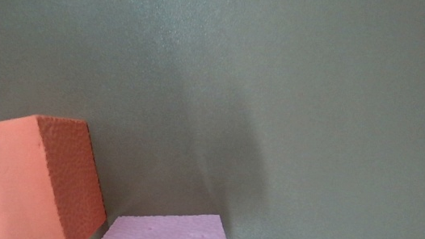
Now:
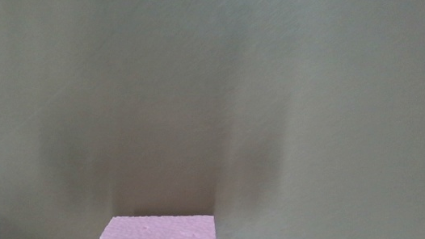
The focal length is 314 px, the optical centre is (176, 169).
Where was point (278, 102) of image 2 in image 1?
out of view
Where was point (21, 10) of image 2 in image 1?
out of view
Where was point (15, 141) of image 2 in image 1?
out of view
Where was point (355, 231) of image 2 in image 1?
out of view
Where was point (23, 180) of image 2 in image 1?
out of view
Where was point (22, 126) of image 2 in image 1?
out of view
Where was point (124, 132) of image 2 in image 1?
out of view
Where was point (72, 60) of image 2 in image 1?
out of view
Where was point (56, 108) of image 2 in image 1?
out of view
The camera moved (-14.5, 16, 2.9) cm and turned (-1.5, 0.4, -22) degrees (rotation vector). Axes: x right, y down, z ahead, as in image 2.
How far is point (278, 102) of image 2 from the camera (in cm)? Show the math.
Same point in image 1: out of view, so can't triangulate
Estimated depth ≈ 17.8 cm
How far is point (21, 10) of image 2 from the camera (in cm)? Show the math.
Same point in image 1: out of view, so can't triangulate
Estimated depth ≈ 18.5 cm
